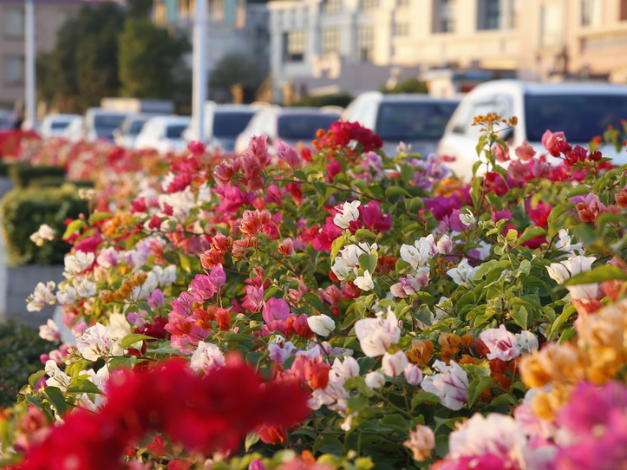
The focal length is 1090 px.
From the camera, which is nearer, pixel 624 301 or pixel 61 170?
pixel 624 301

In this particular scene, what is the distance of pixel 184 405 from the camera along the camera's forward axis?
1195 millimetres

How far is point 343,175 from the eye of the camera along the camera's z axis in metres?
3.79

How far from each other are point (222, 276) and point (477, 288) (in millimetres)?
648

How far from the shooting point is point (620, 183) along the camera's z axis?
3292 mm

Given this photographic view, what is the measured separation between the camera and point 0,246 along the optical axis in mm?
15590

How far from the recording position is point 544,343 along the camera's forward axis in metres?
2.57

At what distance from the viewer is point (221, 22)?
20.7 meters

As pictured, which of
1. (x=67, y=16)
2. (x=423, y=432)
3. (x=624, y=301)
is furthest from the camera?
(x=67, y=16)

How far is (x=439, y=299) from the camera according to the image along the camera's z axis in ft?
9.78

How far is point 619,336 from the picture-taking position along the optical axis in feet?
5.04

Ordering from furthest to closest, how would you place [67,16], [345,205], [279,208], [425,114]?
[67,16], [425,114], [279,208], [345,205]

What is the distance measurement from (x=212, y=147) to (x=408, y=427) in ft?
44.5

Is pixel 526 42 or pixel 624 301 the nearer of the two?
pixel 624 301

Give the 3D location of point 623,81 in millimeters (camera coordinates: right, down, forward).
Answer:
(10799, -5383, 38430)

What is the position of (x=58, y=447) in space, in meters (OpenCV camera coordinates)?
(-0.28, 0.23, 1.19)

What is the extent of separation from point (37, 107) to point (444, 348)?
240ft

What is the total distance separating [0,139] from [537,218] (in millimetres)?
28834

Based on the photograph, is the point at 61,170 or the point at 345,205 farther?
the point at 61,170

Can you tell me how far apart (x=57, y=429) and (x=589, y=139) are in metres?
8.66

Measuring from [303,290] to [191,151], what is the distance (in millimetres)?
1717

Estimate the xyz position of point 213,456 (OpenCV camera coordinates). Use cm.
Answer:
(-19, 41, 202)

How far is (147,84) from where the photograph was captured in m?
56.2
